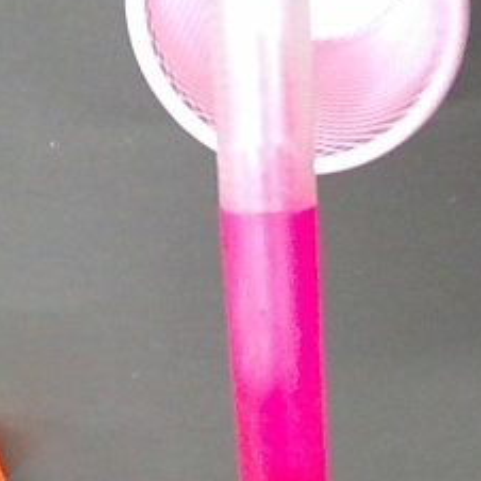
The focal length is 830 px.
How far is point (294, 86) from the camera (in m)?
0.121
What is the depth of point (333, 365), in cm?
42.4
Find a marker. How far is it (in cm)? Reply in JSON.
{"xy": [279, 420], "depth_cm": 13.3}
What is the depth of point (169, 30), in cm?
23.9
